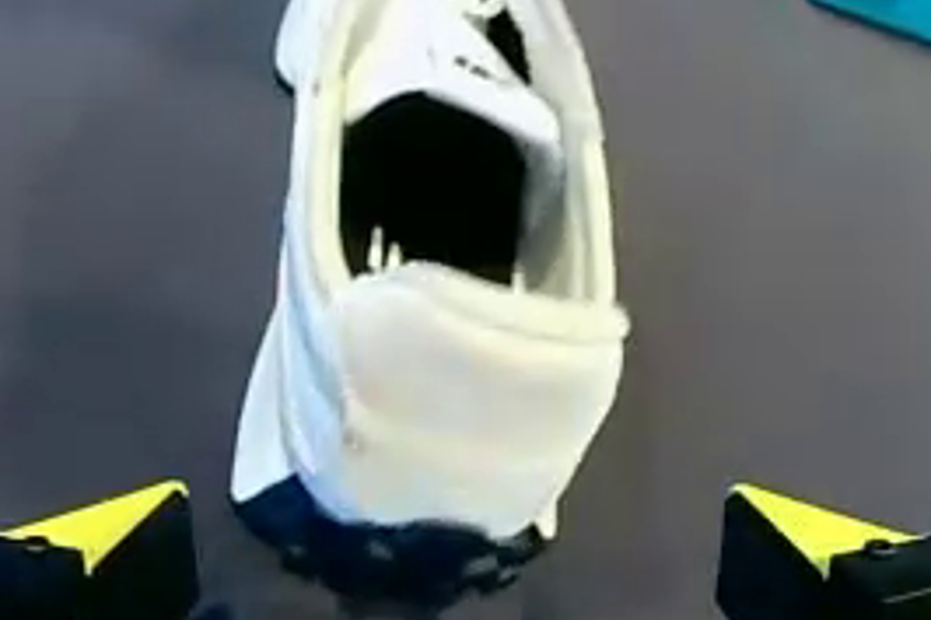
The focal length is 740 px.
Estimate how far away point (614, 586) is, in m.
0.200
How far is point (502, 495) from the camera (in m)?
0.121
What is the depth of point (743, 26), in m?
0.378
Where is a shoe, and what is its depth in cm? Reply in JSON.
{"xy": [439, 359], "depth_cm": 10.8}
